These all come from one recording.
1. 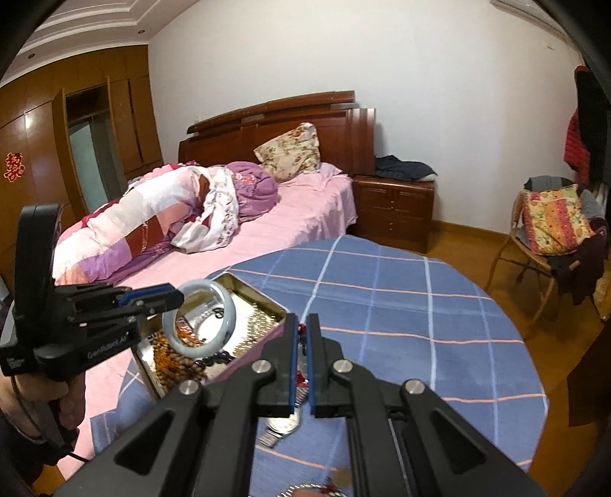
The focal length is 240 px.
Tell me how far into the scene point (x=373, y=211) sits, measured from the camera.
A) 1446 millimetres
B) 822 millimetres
A
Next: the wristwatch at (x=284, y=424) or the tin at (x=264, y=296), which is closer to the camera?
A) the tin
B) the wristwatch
B
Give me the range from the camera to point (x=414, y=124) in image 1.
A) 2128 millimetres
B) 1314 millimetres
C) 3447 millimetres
B
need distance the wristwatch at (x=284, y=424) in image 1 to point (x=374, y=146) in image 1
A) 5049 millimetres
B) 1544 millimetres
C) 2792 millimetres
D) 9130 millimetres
B
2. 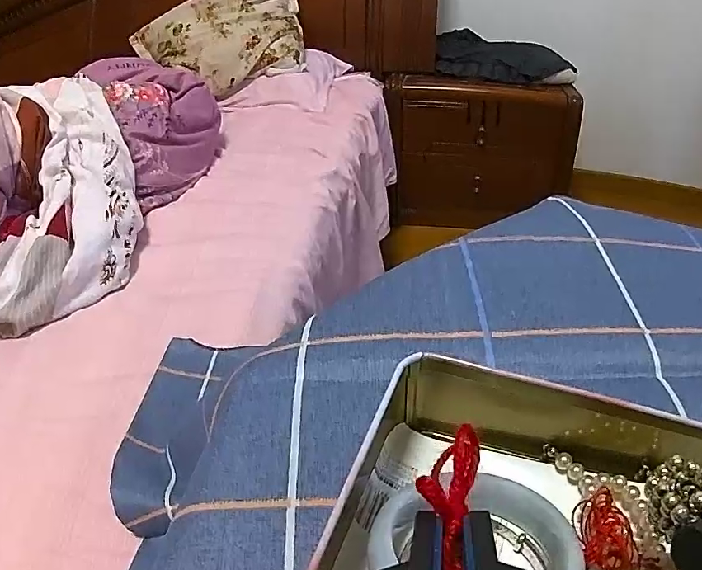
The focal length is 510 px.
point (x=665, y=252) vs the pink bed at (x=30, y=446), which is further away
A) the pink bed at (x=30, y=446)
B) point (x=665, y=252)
A
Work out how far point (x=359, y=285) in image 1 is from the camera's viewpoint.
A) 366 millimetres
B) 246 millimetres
A
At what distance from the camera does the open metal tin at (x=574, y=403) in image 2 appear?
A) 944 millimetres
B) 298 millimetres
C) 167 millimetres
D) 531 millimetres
C
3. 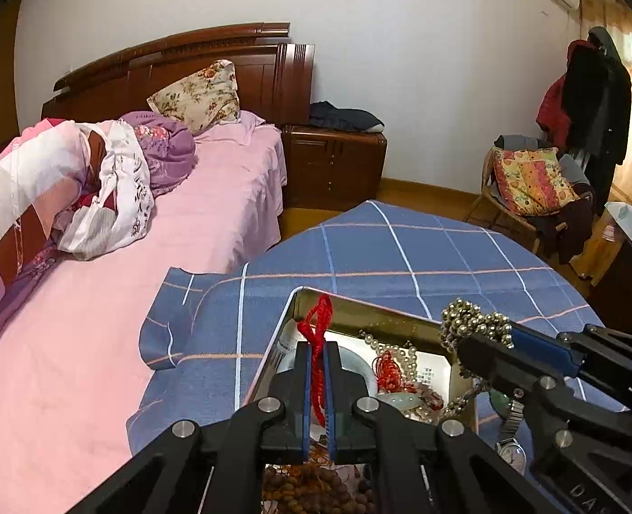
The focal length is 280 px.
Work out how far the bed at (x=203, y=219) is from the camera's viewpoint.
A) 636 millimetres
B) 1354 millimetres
A
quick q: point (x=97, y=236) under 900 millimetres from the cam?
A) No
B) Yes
B
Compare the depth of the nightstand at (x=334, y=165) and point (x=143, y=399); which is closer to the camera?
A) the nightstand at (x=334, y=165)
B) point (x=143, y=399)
B
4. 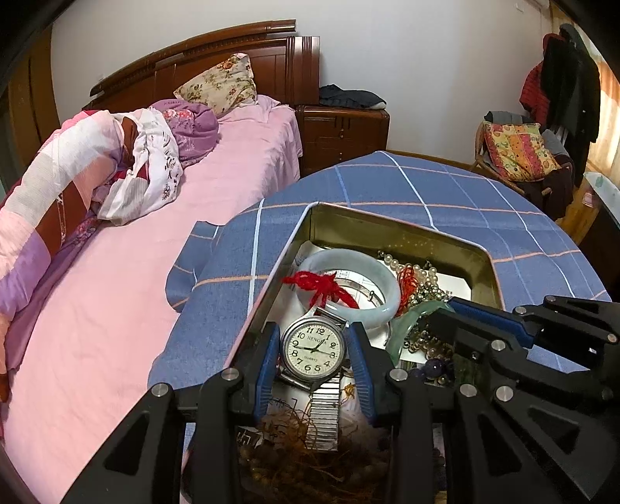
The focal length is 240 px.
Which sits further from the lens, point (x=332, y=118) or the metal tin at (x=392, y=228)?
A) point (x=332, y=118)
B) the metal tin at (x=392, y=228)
A
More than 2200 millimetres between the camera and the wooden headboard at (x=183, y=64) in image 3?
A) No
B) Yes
A
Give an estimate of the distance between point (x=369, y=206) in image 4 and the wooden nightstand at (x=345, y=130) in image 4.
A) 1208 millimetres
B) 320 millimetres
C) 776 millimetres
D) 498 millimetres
A
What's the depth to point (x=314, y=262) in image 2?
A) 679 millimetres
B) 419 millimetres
A
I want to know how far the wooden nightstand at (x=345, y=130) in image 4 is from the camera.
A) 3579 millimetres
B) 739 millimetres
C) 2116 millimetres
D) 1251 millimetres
D
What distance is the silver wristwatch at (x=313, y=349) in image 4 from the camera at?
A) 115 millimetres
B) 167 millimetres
A
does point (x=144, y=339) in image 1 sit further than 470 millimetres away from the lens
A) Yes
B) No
B
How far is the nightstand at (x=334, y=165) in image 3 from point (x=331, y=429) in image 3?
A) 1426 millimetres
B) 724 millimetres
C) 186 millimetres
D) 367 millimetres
A
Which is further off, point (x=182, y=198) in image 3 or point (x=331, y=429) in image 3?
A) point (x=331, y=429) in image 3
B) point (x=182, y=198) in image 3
B
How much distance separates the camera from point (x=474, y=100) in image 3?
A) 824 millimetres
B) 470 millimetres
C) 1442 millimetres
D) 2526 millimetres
C
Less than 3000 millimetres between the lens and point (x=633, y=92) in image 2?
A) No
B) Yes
B
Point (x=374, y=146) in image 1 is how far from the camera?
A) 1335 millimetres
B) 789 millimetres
A
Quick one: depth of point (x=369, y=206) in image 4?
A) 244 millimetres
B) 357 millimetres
A
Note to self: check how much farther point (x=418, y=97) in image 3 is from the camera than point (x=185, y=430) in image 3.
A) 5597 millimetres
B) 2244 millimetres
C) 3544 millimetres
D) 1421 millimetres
D
